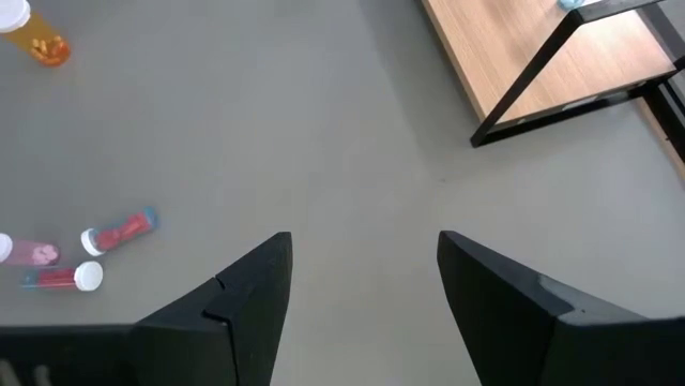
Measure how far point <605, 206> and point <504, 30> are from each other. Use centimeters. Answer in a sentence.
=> Point <504, 30> lies at a distance from point <605, 206> of about 20.3cm.
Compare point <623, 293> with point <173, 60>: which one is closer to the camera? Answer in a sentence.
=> In the comparison between point <623, 293> and point <173, 60>, the closer to the camera is point <623, 293>.
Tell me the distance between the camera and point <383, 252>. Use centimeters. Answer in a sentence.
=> The picture puts point <383, 252> at a depth of 33.6cm.
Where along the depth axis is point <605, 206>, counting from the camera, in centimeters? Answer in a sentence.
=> Point <605, 206> has a depth from the camera of 34.3cm.
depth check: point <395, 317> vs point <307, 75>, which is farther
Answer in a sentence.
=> Seen from the camera, of point <395, 317> and point <307, 75> the further one is point <307, 75>.
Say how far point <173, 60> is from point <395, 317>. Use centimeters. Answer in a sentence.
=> The actual distance between point <173, 60> and point <395, 317> is close to 37.2cm.
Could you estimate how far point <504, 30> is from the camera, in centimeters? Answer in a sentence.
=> The camera is separated from point <504, 30> by 35.3cm.
